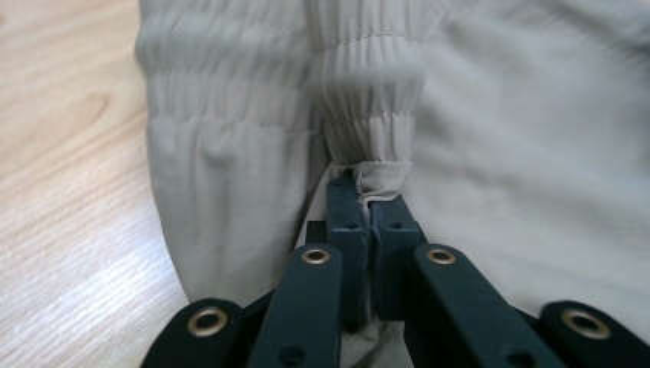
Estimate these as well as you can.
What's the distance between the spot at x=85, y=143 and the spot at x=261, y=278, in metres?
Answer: 0.092
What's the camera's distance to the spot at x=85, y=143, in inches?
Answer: 5.0
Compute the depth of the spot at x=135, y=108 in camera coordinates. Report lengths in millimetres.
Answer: 133
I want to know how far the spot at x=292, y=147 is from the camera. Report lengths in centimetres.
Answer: 12.5
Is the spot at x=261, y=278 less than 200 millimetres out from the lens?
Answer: yep
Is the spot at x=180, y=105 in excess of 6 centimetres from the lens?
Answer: yep
